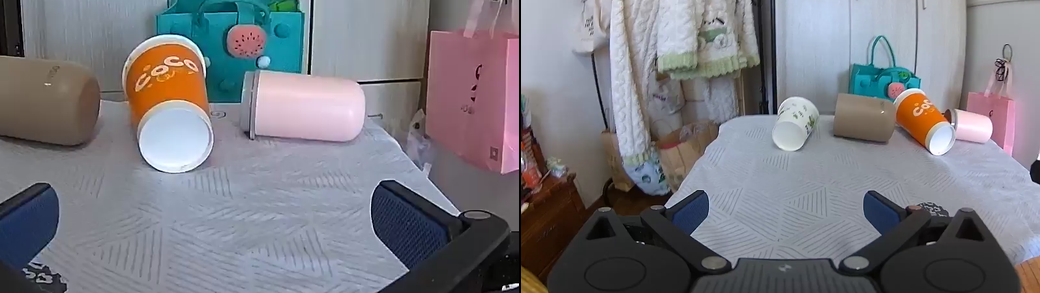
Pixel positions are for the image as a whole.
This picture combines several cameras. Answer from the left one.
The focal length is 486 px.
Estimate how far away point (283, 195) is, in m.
0.360
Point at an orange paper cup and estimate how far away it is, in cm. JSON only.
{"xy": [170, 109], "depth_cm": 37.5}
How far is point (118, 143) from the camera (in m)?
0.442
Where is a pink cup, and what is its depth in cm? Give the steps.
Location: (303, 109)
Opposite edges: (241, 104), (364, 109)
Apparent size = sqrt((364 - 241)^2 + (109 - 104)^2) = 123 px
Actual size ≈ 11.7 cm
Depth = focal length * actual size / apparent size = 486 * 11.7 / 123 = 46.2 cm
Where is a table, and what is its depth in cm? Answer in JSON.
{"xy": [141, 249], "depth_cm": 28.9}
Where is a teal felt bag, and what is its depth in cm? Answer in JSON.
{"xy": [231, 39], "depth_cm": 95.8}
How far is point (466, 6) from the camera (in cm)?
109.0
